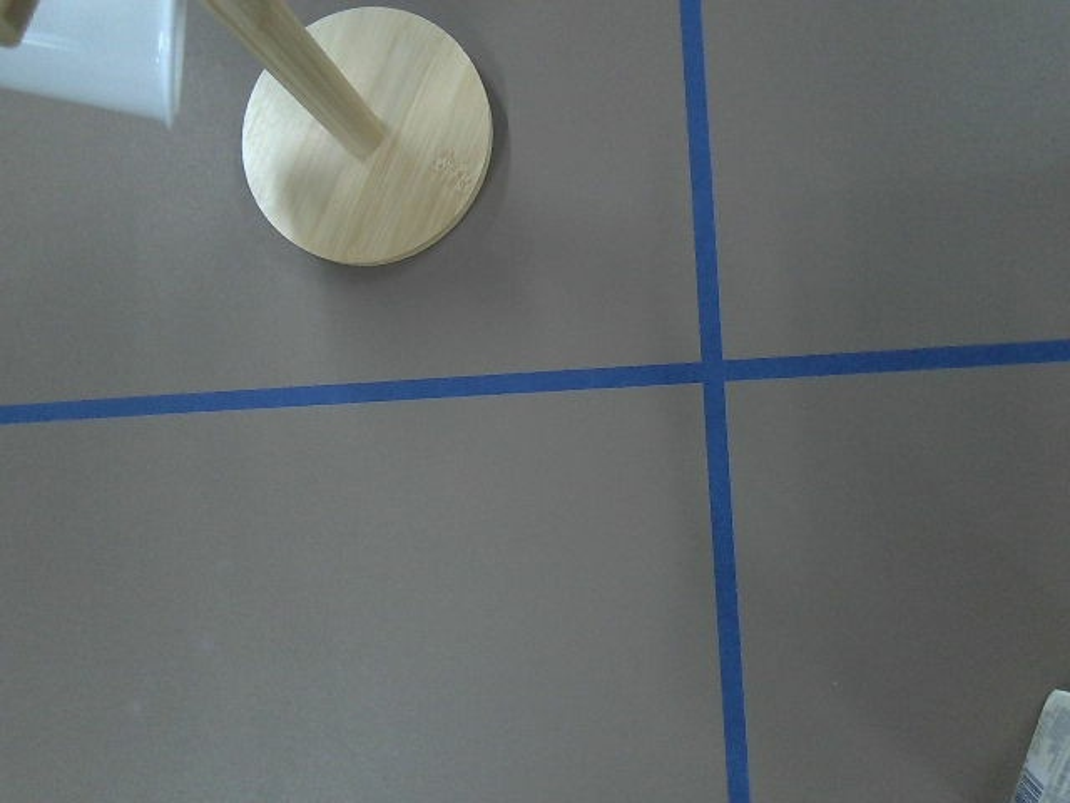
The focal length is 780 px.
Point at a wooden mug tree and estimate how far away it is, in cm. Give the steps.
Pixel: (365, 174)
Endpoints: (243, 144), (482, 85)
Size in the image = √((482 - 243)² + (144 - 85)²) = 246 px
Real size ≈ 12.3 cm
Depth = focal length × real size / size in the image = 780 × 12.3 / 246 = 39.0 cm
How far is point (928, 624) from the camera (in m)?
0.353
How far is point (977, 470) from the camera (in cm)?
35.3
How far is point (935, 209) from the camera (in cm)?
35.9
